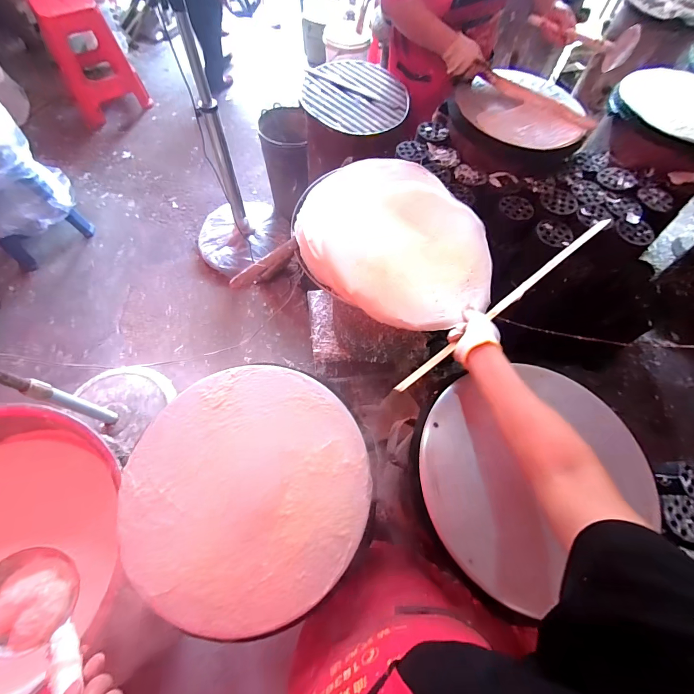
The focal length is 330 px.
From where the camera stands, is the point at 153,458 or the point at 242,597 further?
the point at 153,458

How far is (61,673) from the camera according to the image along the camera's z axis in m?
0.29

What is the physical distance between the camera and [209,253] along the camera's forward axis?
1608 millimetres

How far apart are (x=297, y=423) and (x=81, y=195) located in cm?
205.9

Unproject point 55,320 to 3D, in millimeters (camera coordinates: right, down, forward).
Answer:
(-1294, -118, 1469)

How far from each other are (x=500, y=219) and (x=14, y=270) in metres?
2.06

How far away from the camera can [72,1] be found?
179.3 centimetres

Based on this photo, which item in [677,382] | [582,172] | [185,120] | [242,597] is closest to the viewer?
[242,597]

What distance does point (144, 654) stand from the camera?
0.98 metres

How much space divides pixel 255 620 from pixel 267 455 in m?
0.21

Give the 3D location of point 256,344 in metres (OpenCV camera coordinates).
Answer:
(-0.400, -0.009, 1.467)

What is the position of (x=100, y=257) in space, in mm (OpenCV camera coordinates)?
(-1192, -434, 1602)

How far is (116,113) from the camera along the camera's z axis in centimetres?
211.8

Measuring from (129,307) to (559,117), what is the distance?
1.76 metres

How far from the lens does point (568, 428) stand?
0.37 metres

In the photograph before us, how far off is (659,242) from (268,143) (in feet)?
7.17

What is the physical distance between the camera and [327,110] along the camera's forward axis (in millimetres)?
1147

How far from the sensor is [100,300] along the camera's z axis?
1.52 metres

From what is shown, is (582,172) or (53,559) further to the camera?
(582,172)

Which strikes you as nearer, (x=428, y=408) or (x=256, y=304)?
(x=428, y=408)

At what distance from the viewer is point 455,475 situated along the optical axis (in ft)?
1.71

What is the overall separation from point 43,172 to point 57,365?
0.85 metres

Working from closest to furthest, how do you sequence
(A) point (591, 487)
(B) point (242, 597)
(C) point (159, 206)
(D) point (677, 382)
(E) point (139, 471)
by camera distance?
(A) point (591, 487) → (B) point (242, 597) → (E) point (139, 471) → (D) point (677, 382) → (C) point (159, 206)
